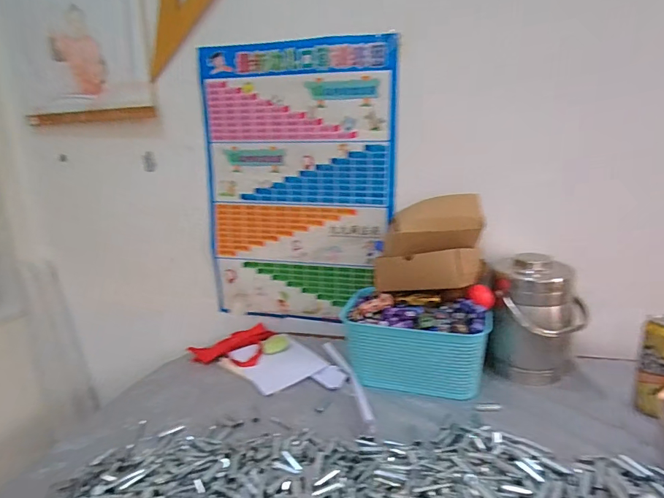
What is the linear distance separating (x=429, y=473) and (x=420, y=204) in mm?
460

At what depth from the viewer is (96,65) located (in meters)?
1.023

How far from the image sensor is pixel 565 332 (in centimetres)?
78.1

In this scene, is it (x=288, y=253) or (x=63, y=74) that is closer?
(x=288, y=253)

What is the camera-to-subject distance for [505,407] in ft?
2.413

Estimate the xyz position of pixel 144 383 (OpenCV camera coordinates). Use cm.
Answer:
(-39.8, 28.6, 87.5)

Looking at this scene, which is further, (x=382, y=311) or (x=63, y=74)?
(x=63, y=74)

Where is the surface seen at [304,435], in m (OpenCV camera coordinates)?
(-0.046, 0.309, 0.683)

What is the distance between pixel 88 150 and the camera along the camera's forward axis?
45.82 inches

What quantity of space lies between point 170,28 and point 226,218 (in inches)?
18.19

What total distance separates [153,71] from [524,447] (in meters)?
1.081

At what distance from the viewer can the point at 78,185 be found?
1.215 meters

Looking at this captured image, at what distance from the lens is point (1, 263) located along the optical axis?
120.8 cm

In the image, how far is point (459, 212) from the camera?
0.798 meters

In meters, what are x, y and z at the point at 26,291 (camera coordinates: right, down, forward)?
(-0.895, 0.125, 1.210)

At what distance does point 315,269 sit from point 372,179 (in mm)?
264

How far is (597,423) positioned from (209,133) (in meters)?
0.990

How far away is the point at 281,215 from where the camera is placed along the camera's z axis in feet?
3.295

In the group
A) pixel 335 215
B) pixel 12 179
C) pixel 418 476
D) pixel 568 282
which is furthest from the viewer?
pixel 12 179

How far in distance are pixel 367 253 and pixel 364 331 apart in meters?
0.236

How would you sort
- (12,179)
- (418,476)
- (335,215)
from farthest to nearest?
1. (12,179)
2. (335,215)
3. (418,476)

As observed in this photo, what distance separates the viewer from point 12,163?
1188 millimetres

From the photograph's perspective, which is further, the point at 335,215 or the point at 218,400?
the point at 335,215
